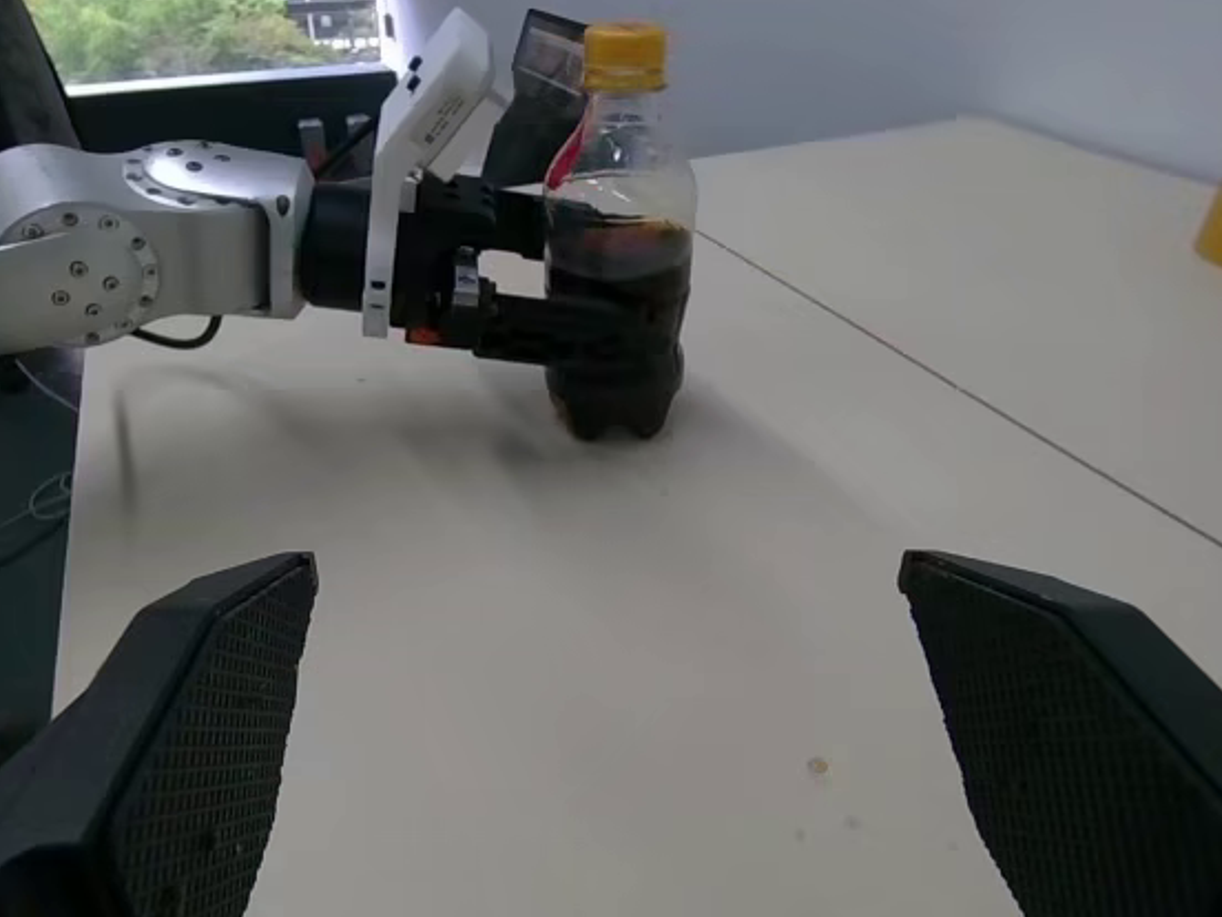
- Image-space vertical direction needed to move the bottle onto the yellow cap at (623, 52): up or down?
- Up
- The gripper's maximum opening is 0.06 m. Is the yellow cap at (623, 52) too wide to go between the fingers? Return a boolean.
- False
